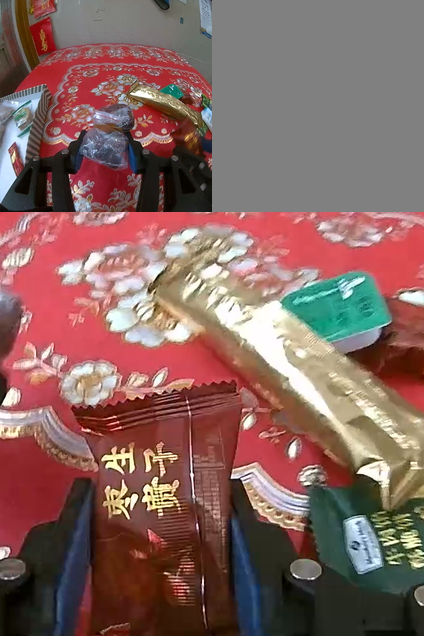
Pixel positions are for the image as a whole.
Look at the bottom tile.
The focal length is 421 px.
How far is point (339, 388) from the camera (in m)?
0.145
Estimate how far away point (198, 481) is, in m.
0.100
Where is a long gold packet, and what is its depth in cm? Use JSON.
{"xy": [306, 382], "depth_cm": 15.0}
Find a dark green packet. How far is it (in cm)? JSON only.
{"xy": [400, 532], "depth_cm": 12.1}
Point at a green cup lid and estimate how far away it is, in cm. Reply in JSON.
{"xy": [339, 307], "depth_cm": 16.9}
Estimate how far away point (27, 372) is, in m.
0.213
